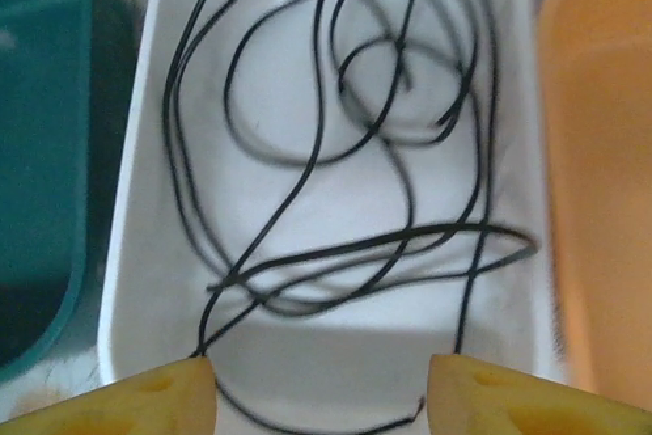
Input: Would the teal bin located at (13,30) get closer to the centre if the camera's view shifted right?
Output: no
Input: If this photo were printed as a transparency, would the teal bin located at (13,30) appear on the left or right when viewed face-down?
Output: right
